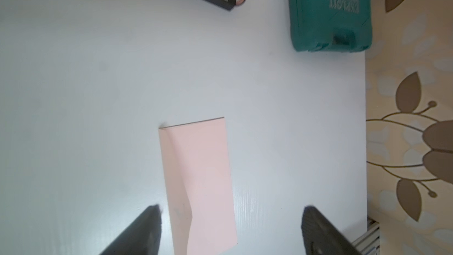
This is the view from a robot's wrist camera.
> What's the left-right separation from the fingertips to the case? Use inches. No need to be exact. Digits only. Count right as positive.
+8
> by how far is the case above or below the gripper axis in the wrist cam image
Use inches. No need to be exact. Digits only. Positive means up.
+4
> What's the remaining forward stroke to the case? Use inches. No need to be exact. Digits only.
15
